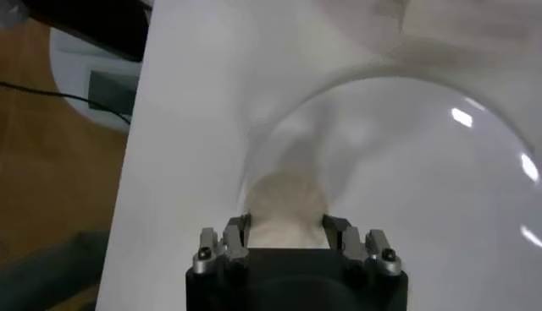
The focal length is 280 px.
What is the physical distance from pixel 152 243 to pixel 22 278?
27.32 inches

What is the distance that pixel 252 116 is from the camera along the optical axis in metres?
0.32

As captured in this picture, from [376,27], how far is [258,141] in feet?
0.60

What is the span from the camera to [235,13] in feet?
1.05

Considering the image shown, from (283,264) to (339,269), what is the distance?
29mm

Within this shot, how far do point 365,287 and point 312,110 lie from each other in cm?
18.9

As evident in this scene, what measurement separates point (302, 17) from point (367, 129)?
0.486 feet

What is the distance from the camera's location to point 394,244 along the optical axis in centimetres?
29.5

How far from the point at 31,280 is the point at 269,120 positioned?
85.6cm

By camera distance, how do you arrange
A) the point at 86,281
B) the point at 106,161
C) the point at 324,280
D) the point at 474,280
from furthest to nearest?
the point at 106,161 > the point at 86,281 > the point at 474,280 > the point at 324,280

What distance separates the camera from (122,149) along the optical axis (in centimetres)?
112.4

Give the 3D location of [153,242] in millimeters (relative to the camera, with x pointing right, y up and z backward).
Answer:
(-139, -99, -318)

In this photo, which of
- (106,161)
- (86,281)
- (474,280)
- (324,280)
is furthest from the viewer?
(106,161)

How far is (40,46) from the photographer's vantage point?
1.19 m

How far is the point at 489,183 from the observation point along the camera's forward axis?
0.932 feet

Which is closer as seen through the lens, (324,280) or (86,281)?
(324,280)

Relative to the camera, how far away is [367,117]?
11.37 inches

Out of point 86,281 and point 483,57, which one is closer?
point 483,57

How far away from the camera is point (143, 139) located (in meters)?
0.32

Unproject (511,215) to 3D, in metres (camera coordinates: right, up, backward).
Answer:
(0.244, -0.060, -0.282)

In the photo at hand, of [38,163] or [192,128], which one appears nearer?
[192,128]

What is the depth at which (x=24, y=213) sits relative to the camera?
1189 millimetres

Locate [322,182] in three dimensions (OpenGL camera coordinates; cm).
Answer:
(5.2, -2.8, -30.0)
